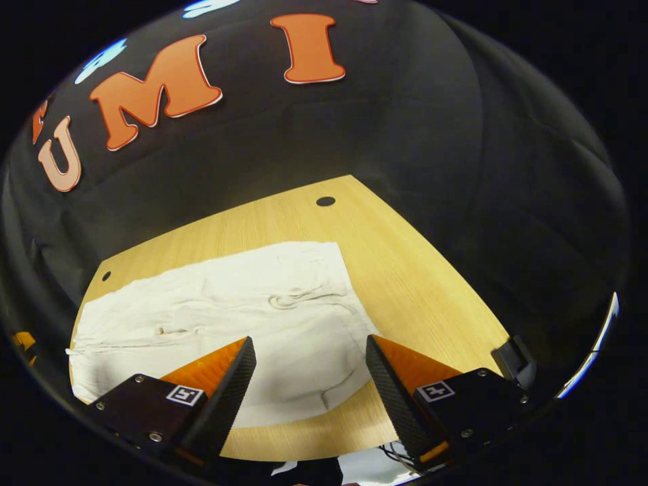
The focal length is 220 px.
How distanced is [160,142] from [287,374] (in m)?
0.636

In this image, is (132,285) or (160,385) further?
(132,285)

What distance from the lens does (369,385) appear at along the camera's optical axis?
0.726 ft

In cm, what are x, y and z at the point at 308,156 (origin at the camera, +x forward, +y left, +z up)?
(56.1, 3.8, 27.5)

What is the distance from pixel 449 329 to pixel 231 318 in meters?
0.358

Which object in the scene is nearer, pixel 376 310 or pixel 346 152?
pixel 376 310

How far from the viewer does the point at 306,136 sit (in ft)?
1.646

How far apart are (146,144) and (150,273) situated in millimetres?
395

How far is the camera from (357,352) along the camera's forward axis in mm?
262

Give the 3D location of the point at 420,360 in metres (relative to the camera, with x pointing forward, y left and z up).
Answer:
(0.098, -0.058, -0.076)

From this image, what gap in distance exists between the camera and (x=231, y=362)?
0.100m

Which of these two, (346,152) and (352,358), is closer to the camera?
(352,358)

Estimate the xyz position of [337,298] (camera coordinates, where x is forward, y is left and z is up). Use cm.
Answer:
(34.3, -2.4, -10.2)

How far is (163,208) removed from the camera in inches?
20.22

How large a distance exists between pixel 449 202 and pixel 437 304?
22.94 inches

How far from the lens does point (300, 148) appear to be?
530 mm

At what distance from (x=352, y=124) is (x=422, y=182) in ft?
1.166

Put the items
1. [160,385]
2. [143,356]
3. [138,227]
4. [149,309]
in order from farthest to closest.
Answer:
[138,227], [149,309], [143,356], [160,385]

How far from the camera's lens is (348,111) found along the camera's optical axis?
0.468 metres

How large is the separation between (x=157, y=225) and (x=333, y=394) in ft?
2.307

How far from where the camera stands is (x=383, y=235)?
0.465 m

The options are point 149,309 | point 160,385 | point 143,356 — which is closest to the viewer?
point 160,385

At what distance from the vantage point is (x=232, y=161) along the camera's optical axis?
0.498 meters
